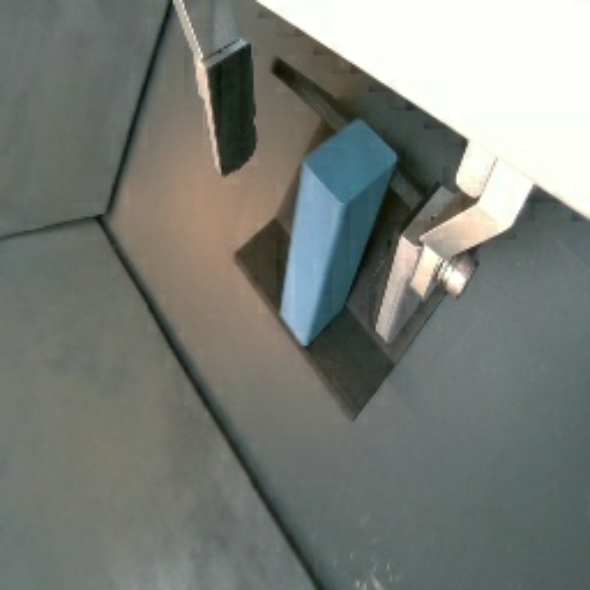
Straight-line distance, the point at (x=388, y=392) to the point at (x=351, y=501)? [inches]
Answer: Roughly 2.9 in in a straight line.
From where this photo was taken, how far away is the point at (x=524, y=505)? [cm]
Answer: It's 21.0 cm away.
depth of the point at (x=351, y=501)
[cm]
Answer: Depth: 27.0 cm.
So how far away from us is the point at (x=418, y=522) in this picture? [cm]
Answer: Maybe 24.5 cm.
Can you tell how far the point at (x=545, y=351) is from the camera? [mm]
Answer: 198 mm.
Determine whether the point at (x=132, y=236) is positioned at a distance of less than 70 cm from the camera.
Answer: yep
